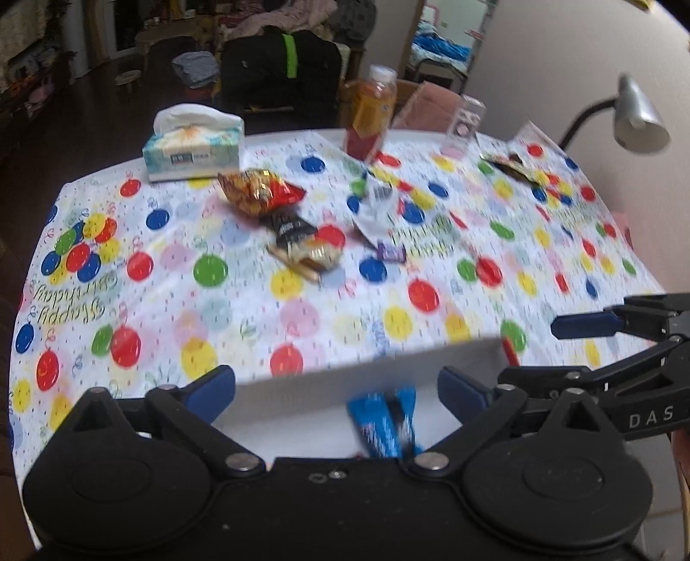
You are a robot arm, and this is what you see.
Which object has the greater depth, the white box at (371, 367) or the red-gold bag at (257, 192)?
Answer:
the red-gold bag
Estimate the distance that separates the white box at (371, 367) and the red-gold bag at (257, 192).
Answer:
27.7 cm
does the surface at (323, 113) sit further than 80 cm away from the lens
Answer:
yes
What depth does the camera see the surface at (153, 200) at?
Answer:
43.5 cm
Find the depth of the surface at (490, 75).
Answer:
92.7 cm
